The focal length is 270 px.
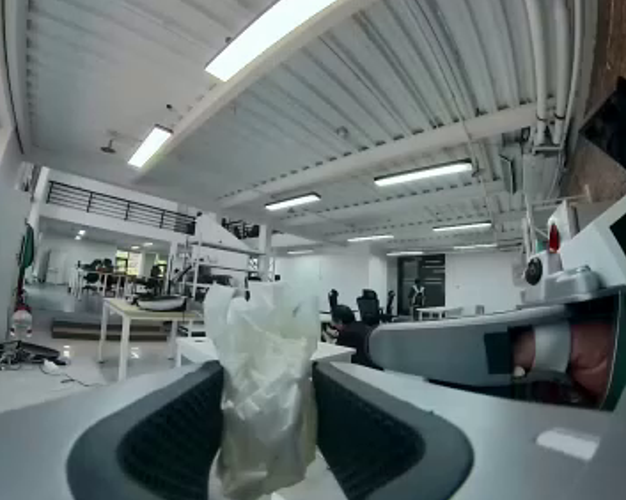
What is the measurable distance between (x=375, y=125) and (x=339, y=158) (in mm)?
847

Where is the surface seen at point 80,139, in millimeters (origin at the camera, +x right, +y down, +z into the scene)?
(-3218, -1573, 2718)

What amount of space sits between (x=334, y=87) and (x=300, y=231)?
3.566 metres

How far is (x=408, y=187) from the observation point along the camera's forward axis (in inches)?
176.57

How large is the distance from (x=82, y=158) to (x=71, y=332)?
276.6cm

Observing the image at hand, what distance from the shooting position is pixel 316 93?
2293 millimetres

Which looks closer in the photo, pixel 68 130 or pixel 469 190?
pixel 68 130

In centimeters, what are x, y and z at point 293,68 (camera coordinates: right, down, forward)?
(-11.8, -152.4, 197.4)

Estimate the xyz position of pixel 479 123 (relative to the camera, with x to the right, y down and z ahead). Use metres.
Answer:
(1.774, -1.277, 2.481)

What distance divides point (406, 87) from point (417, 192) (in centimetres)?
275.8

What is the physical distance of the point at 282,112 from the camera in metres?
2.585

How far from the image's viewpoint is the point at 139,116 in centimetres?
244.1

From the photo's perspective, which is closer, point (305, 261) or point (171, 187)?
point (171, 187)

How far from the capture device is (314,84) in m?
2.182

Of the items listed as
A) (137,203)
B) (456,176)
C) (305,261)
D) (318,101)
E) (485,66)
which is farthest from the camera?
(305,261)

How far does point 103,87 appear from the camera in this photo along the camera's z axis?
6.184 ft

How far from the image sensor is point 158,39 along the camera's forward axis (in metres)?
1.500

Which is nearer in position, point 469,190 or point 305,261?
point 469,190

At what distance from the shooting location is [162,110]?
2.393m

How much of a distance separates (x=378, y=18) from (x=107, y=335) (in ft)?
16.038

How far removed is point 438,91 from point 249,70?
170.3 centimetres

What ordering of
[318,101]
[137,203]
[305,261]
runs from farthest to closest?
[305,261], [137,203], [318,101]

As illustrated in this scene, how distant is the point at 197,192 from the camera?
16.051 feet
